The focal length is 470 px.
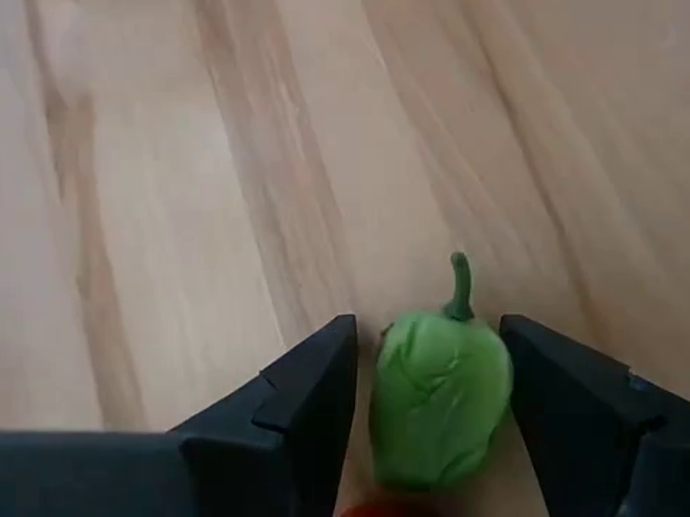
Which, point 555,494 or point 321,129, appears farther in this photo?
point 321,129

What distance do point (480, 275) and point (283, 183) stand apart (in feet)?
0.179

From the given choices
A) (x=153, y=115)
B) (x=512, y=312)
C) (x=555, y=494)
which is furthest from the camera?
(x=153, y=115)

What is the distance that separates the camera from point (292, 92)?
0.126 meters

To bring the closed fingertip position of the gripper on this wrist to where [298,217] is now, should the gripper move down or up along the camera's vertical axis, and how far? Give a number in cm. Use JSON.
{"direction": "up", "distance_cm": 3.0}

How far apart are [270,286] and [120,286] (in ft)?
0.128

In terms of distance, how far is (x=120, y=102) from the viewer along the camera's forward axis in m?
0.134

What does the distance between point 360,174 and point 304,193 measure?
0.59 inches

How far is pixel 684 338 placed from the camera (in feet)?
0.320

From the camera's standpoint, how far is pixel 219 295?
0.117m

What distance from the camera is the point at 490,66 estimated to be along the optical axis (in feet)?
0.390

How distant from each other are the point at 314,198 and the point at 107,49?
7.7cm

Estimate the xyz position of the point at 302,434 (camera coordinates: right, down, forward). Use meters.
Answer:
(-0.006, 0.024, 0.063)

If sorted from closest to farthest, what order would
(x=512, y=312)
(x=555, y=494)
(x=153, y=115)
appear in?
(x=555, y=494)
(x=512, y=312)
(x=153, y=115)

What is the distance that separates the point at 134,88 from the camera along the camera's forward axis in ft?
0.440

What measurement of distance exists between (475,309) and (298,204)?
51 millimetres

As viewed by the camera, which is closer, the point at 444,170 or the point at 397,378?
the point at 397,378

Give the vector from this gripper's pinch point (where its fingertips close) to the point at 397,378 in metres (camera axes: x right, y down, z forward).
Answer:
(-0.010, 0.002, -0.022)

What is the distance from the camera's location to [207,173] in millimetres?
125

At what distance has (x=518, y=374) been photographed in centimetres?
9.3

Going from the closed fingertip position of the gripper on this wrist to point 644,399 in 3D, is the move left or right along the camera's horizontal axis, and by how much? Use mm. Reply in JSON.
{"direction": "right", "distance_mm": 22}

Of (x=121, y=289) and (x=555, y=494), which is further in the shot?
(x=121, y=289)

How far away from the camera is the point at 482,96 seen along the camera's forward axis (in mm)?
117

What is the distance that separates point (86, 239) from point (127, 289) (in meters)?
0.018

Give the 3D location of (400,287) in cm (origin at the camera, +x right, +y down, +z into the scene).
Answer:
(1.3, 0.7, 11.0)

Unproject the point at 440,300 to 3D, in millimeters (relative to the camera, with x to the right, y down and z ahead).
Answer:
(23, 10, 108)

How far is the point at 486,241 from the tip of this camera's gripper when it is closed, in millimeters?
28
